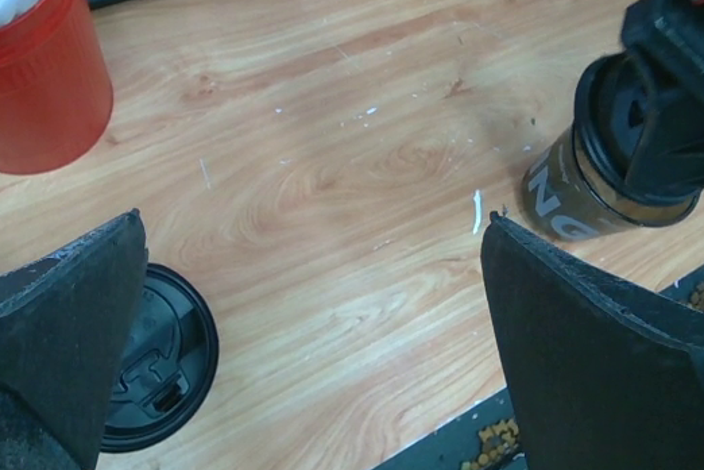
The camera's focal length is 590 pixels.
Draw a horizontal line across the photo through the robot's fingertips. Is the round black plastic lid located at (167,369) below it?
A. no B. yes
B
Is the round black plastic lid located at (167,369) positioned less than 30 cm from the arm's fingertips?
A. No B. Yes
B
